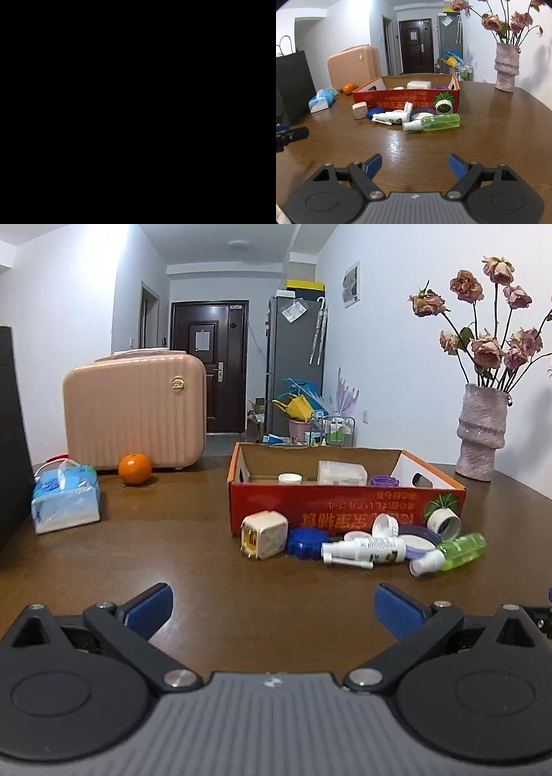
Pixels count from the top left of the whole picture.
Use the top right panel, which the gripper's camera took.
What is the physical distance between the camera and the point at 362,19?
2191 mm

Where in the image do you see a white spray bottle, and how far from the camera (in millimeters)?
(390, 118), 315 millimeters

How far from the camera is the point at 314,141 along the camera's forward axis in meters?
0.28

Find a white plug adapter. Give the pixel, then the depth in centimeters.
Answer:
(360, 110), 35.8 centimeters

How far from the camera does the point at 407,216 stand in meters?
0.04

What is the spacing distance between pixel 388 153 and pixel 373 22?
3194mm

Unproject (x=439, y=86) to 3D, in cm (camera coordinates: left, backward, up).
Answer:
(-10.1, -51.4, 10.1)

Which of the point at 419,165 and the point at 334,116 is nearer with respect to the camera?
the point at 419,165

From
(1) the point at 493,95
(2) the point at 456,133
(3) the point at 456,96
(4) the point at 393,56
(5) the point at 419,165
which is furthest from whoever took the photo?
(4) the point at 393,56

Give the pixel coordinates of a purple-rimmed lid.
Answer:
[421,114]

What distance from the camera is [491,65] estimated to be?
114.4 cm

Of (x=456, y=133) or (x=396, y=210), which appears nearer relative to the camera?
(x=396, y=210)

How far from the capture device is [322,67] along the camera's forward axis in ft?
9.24

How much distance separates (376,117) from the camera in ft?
1.09

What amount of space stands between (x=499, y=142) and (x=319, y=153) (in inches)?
15.79

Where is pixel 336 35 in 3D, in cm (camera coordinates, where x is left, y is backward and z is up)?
(185.3, -239.6, 190.3)

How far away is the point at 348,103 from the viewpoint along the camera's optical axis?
0.50 metres

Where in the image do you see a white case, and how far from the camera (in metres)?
(419, 85), 0.495 metres

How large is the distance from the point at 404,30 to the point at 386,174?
4.92 meters

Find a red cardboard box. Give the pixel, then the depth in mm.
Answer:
[398,101], 367 mm

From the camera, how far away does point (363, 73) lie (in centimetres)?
62.6

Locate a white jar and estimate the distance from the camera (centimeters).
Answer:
(443, 107), 32.8 centimeters

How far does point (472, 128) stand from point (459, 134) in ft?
0.14
